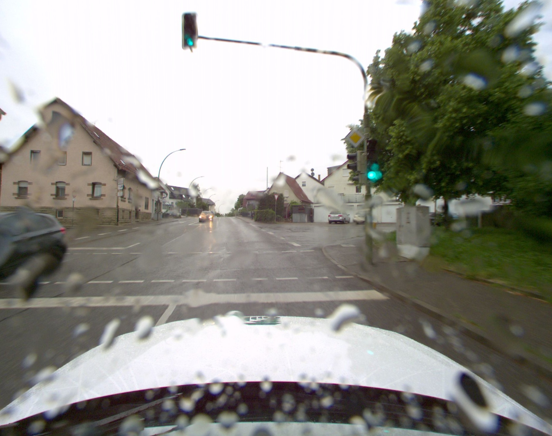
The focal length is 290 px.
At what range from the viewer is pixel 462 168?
1000 cm

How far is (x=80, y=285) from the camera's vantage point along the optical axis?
5770 millimetres

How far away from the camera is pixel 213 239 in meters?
14.7

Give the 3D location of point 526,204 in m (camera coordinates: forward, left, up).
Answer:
(7.36, -5.97, 0.32)

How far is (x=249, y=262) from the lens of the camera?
8394 mm

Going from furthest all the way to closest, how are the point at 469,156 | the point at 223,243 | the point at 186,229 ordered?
the point at 186,229
the point at 223,243
the point at 469,156

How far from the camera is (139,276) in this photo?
6.51m

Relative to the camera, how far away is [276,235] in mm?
17105

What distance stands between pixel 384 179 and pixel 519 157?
5.59 m

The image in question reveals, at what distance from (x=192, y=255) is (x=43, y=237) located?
425cm

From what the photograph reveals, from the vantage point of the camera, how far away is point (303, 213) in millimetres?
36238

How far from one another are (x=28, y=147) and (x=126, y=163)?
28.9 feet

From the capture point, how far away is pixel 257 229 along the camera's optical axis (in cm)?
2195

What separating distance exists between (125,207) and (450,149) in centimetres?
2794

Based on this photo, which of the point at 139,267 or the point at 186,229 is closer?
the point at 139,267

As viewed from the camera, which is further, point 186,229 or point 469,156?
point 186,229

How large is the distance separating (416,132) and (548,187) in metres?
4.79

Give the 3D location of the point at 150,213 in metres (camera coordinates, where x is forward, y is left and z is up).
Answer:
(37.84, 17.30, 0.62)

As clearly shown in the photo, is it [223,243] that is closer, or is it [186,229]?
[223,243]

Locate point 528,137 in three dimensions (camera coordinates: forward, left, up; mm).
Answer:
(6858, -5644, 1806)

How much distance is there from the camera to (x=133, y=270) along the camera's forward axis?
7.07 meters

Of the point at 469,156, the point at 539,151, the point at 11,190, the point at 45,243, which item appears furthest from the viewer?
the point at 11,190

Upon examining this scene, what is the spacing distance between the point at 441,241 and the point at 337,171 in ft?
119
